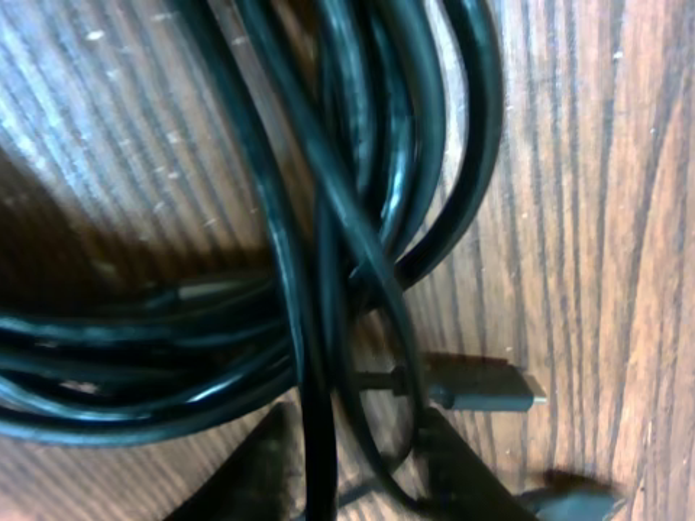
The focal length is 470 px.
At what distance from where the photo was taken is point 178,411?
9.3 centimetres

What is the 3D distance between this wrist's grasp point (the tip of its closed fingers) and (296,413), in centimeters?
1.6

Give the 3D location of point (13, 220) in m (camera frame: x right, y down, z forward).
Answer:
(-0.054, -0.006, 0.077)

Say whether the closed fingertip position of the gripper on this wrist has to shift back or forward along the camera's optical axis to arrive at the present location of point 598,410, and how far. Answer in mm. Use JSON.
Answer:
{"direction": "forward", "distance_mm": 41}

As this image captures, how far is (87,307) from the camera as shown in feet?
0.274

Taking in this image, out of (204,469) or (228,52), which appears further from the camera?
(204,469)

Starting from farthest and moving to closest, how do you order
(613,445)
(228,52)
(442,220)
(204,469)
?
(613,445)
(204,469)
(442,220)
(228,52)

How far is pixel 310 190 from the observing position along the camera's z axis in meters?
0.084

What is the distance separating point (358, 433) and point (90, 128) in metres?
0.079

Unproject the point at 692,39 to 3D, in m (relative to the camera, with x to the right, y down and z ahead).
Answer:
(0.065, -0.042, 0.086)

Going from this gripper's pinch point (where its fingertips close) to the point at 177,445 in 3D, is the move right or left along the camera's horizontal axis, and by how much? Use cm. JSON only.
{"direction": "left", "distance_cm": 4.1}

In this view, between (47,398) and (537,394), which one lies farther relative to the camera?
(537,394)

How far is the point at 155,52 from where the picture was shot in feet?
0.229

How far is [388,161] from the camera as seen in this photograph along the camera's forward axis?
0.081 m

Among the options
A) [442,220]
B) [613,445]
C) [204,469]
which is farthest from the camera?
[613,445]

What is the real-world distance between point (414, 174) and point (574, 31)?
3.8cm

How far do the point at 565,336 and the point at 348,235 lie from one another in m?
0.070

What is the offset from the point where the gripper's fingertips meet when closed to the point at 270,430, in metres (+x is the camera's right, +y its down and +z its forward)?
(-0.014, -0.006, -0.018)

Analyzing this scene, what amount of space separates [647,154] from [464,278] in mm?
46

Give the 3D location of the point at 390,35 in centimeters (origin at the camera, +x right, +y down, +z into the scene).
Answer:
(0.7, -3.5, 7.3)

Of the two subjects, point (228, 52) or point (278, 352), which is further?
point (278, 352)

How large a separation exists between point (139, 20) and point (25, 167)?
29 millimetres

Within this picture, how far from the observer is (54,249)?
80mm

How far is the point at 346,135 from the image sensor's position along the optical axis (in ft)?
0.254

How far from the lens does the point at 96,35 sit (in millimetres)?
67

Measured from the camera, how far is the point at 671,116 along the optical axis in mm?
93

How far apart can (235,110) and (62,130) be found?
0.026 meters
